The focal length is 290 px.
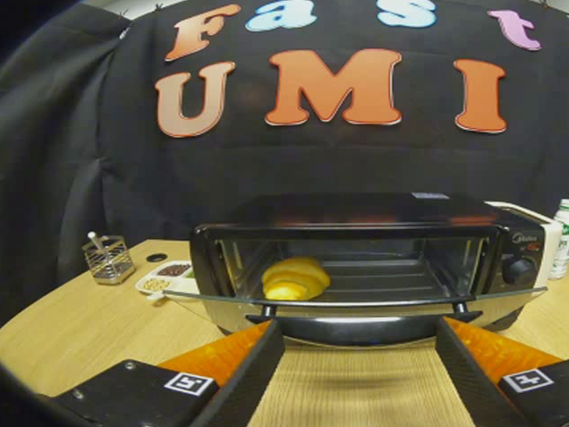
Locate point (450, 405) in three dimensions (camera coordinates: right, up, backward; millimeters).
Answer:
(139, -208, -182)

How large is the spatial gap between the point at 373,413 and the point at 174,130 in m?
1.06

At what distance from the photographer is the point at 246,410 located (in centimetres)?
8.6

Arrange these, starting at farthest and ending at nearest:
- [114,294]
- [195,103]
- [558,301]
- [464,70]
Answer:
[195,103], [464,70], [114,294], [558,301]

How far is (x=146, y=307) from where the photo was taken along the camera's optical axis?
0.44 metres

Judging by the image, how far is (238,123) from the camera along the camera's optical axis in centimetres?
90.0

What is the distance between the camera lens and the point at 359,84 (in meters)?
0.76

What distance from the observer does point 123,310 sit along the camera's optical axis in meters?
0.43

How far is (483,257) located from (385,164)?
25.06 inches

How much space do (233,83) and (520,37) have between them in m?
0.97

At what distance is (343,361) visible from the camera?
284 mm

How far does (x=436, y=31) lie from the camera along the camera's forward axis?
2.094 ft

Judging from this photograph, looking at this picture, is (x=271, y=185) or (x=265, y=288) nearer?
(x=265, y=288)

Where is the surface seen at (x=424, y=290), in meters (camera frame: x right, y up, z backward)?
(0.167, -0.109, -0.315)

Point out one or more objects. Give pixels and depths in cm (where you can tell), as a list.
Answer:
- oven (370, 257): 44.5 cm
- bottle (565, 237)
- yellow bun (295, 278): 30.7 cm
- table (76, 329)

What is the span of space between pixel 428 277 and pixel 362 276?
9.0cm

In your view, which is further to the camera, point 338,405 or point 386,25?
point 386,25

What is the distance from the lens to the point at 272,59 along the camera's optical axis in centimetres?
80.7
